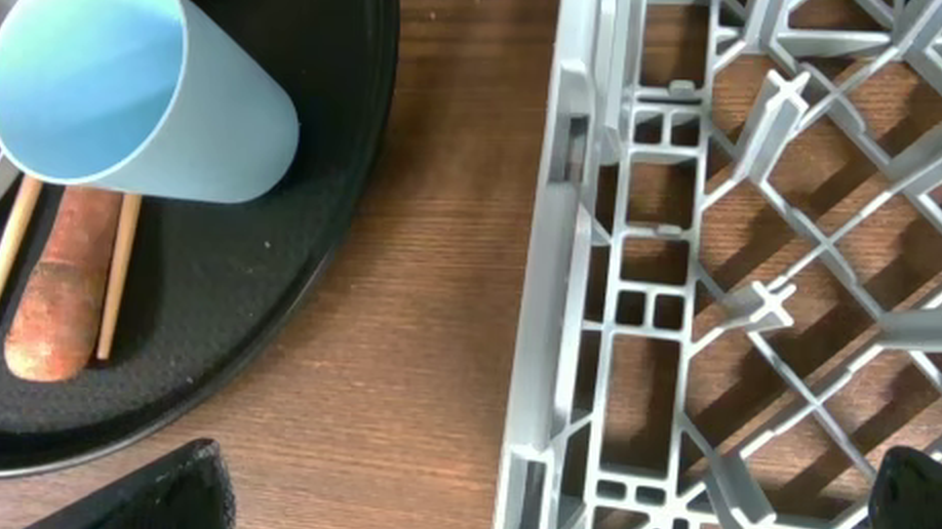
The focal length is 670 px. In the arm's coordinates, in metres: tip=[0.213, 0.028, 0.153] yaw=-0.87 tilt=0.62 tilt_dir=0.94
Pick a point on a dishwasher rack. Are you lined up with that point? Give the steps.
Dishwasher rack: pixel (877, 175)
Going straight down, the gripper lands at: (615, 398)
Offset right in the image ≈ 0.099 m
Offset up in the image ≈ 0.083 m
Image right, in the arm's axes = (cos(yaw), sin(yaw)) = (cos(-0.87), sin(-0.87)) = (0.645, -0.764)
Image up, in the arm's axes = (-sin(yaw), cos(yaw)) = (0.764, 0.645)
Move = offset right × image right + offset up × image up = 0.099 × (0.645, -0.764) + 0.083 × (0.764, 0.645) = (0.127, -0.022) m
Goal = tip + move = (0.213, 0.028) + (0.127, -0.022) = (0.340, 0.006) m
Length of the move = √(0.127² + (-0.022)²) = 0.129 m
Lined up (within 0.02 m)? 0.129 ≥ 0.02, so no
